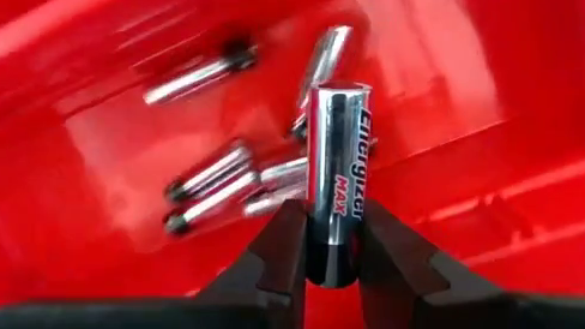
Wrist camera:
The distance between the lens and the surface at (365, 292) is 0.091 meters.
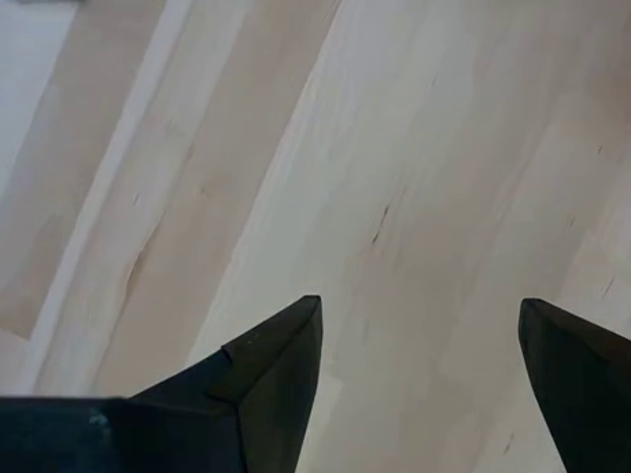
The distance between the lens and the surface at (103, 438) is 0.038 meters.
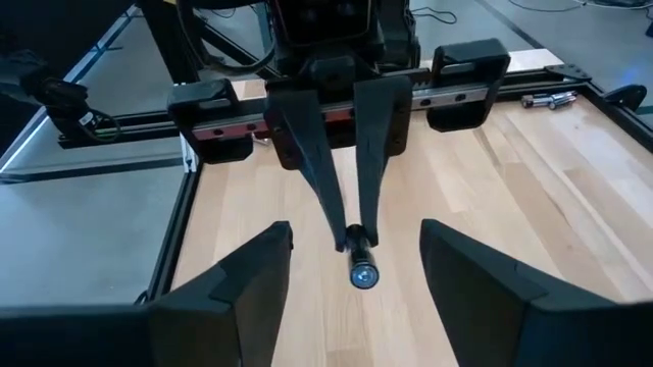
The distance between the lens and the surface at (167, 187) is 1.766 meters.
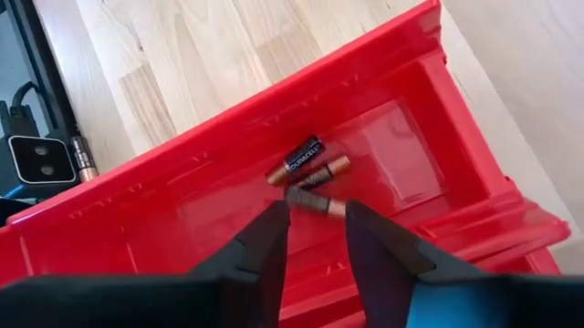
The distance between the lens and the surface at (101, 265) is 0.232 meters.
